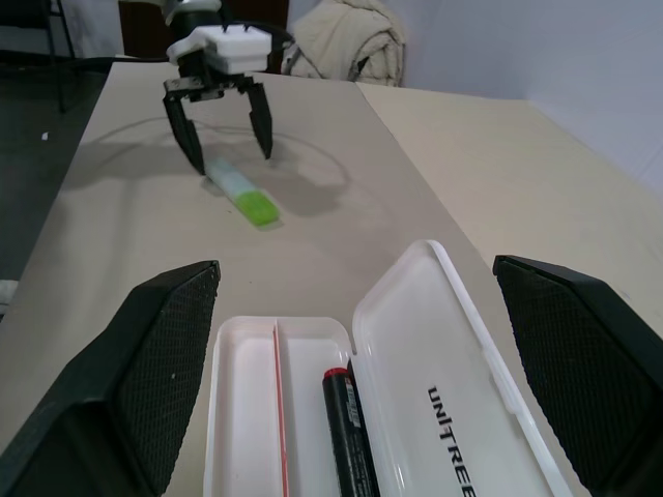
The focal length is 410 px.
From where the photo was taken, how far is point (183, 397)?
0.077 metres

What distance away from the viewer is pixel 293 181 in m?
0.448

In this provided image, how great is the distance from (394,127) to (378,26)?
0.772m

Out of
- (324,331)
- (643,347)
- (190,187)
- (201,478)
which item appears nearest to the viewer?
(643,347)

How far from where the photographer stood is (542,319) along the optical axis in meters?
0.082

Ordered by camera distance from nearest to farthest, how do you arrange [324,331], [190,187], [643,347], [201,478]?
[643,347], [201,478], [324,331], [190,187]

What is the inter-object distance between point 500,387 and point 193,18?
1.127 feet

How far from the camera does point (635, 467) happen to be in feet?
0.198

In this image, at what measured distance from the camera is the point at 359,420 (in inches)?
9.11

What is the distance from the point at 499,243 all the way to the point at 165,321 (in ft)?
1.369

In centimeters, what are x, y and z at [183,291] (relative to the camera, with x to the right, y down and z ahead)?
(-2.8, 0.9, 7.9)

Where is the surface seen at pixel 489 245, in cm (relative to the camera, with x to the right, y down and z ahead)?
(17.0, -0.2, 42.3)

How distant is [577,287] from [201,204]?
1.173 ft

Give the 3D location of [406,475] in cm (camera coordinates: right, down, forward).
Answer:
(3.9, 11.2, 19.8)

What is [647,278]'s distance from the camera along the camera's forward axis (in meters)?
0.430

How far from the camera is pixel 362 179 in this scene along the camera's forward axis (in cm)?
47.7

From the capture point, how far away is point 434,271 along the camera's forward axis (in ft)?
0.703

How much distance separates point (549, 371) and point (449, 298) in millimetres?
121

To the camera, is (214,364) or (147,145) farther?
(147,145)

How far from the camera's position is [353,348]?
296 mm

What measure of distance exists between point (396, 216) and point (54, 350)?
1.040 feet

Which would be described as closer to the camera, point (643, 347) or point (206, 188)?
point (643, 347)

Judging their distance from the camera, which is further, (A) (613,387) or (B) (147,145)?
(B) (147,145)
